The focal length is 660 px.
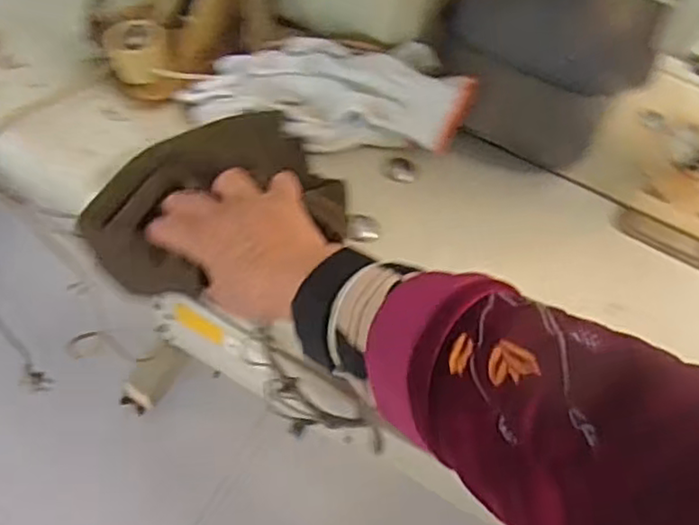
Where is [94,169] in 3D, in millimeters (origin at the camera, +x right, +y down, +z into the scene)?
(-192, -70, 496)

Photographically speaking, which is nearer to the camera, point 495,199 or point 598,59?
point 495,199

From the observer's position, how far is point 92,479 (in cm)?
115.5

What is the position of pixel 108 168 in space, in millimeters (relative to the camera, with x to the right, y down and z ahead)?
(-182, -71, 500)

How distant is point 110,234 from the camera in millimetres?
447

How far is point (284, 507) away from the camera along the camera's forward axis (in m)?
1.119

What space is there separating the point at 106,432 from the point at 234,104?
0.831 metres

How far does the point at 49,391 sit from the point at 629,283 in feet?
3.266

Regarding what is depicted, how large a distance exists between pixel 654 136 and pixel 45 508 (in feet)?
3.619

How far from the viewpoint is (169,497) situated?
1.152 m

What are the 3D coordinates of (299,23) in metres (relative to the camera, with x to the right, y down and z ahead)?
(-0.045, -0.214, 0.591)

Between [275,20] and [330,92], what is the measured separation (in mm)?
105

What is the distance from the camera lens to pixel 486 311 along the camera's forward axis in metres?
0.278

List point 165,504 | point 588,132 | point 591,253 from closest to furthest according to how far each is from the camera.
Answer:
1. point 591,253
2. point 588,132
3. point 165,504

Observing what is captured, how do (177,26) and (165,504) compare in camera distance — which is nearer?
(177,26)

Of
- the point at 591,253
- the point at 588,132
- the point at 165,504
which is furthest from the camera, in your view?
the point at 165,504

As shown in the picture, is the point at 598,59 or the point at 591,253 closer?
the point at 591,253

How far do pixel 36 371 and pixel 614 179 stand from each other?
0.978 m

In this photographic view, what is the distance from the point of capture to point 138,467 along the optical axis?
115.6 centimetres

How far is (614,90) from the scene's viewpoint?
603 millimetres

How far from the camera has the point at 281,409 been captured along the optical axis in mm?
649

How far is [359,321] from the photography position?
0.314m

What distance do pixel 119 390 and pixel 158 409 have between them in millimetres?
78
